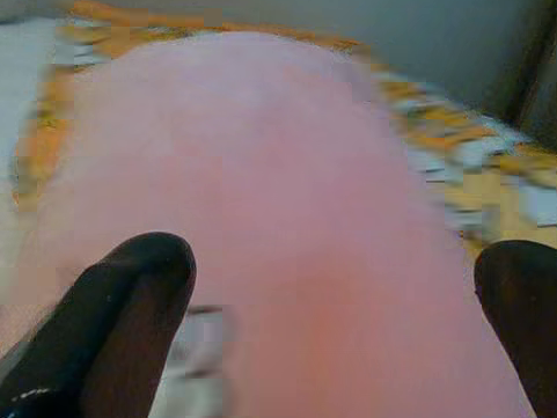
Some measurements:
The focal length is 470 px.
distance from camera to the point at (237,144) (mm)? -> Roughly 229 mm.
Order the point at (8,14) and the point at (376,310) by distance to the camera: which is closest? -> The point at (376,310).
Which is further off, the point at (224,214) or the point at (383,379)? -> The point at (224,214).
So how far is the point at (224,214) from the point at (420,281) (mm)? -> Roughly 86 mm.
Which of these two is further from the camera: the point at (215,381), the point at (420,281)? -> The point at (420,281).
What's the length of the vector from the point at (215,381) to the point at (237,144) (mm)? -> Roughly 114 mm.
